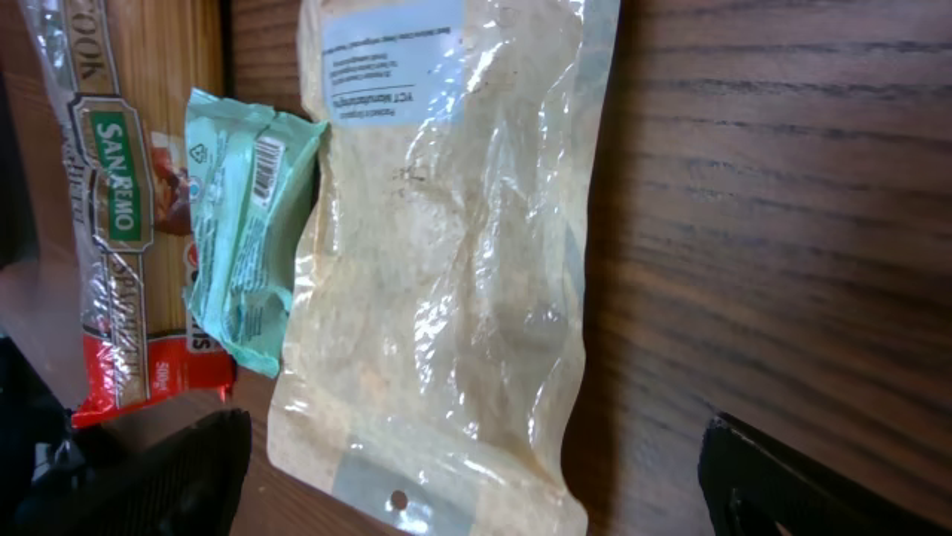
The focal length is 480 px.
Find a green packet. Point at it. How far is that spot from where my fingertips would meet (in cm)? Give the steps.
Where the fingertips would meet: pixel (470, 443), depth ≈ 9.5 cm
Green packet: pixel (253, 143), depth ≈ 21.2 cm
Forward = object depth - fingertip depth = 21.2 - 9.5 = 11.7 cm
Right of the fingertips ≈ -9.6 cm
Down from the fingertips ≈ -8.9 cm
Total distance = √(forward² + right² + down²) = √(11.7² + (-9.6)² + (-8.9)²) = 17.6 cm
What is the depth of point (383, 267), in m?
0.177
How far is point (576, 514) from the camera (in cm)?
16.0
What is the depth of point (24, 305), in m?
0.657
